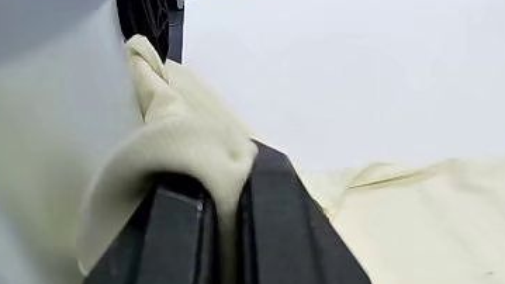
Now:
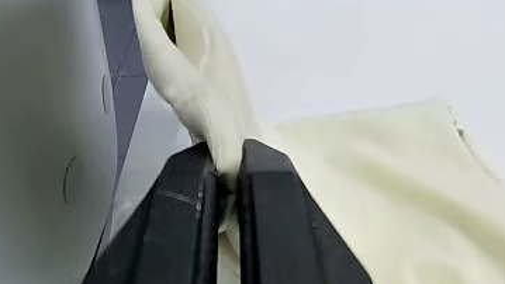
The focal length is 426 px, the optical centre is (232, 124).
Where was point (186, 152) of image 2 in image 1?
on the gripper
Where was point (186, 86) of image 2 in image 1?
moved
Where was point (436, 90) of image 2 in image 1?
[430, 135]
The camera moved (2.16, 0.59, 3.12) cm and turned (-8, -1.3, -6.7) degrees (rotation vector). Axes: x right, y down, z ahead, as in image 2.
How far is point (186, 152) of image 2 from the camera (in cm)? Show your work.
In image 1: it moves with the camera, so can't triangulate
Estimated depth ≈ 8.5 cm
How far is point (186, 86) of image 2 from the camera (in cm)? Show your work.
In image 1: it moved, so can't triangulate
Estimated depth ≈ 9.0 cm
